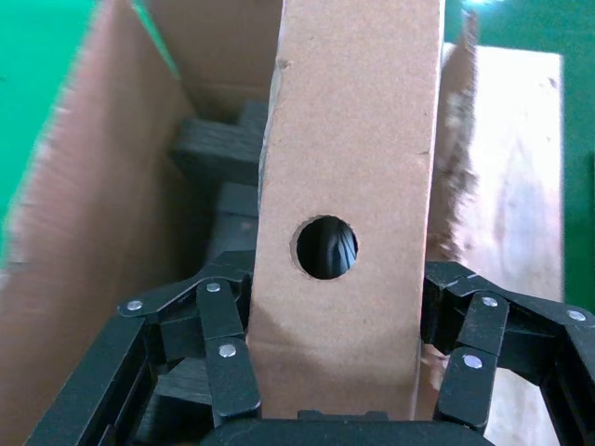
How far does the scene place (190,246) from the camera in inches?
21.35

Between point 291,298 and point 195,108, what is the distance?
0.473m

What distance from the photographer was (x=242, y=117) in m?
0.515

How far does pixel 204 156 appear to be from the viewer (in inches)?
19.33

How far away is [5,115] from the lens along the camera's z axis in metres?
0.506

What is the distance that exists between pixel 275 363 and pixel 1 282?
0.881 feet

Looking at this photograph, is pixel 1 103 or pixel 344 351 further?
pixel 1 103

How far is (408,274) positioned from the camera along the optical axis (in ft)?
0.378

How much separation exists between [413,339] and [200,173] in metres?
0.444

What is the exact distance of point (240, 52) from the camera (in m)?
0.464

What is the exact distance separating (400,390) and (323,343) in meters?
0.025

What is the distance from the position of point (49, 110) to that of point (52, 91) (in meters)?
0.025

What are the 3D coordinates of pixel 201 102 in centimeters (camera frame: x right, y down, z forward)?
(-12.7, -15.9, 53.6)

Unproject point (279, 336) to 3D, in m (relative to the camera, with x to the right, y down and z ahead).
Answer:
(-0.005, 0.033, 0.116)

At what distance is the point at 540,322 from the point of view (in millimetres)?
103

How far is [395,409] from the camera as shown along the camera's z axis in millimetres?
112

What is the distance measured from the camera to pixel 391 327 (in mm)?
114

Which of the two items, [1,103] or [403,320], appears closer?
[403,320]

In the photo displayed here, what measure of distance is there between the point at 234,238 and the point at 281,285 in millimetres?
388

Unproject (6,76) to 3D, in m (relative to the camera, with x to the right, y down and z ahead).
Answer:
(-0.371, -0.187, 0.515)
